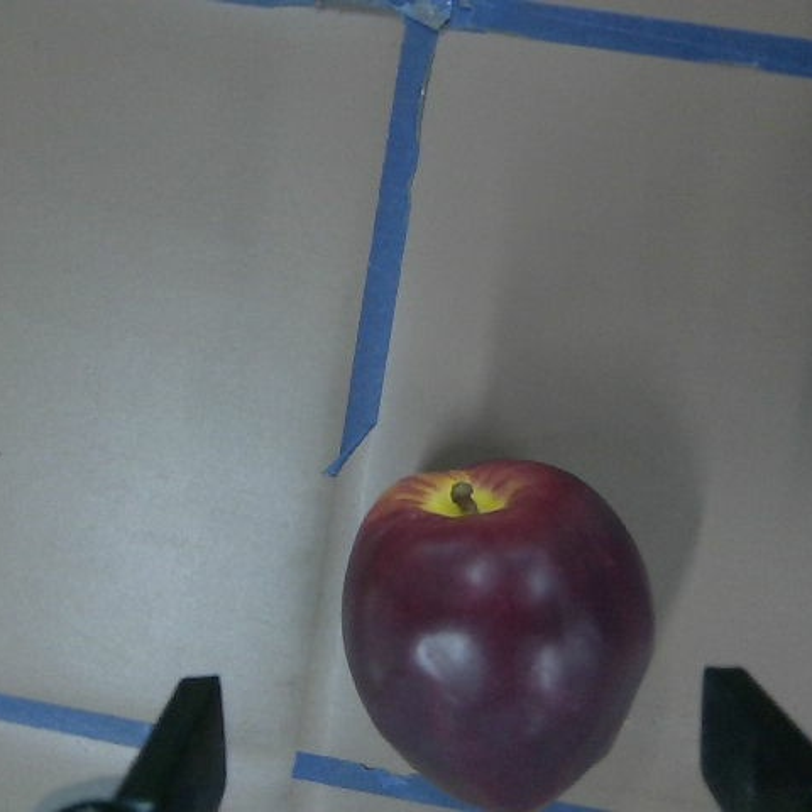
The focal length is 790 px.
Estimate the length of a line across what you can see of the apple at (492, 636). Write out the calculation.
True size ~ 8.2 cm
Edge pixels: (344, 636), (653, 636)
Size in pixels = 653 - 344 = 309 px
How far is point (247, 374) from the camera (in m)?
0.242
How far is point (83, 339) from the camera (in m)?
0.246
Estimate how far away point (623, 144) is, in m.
0.222
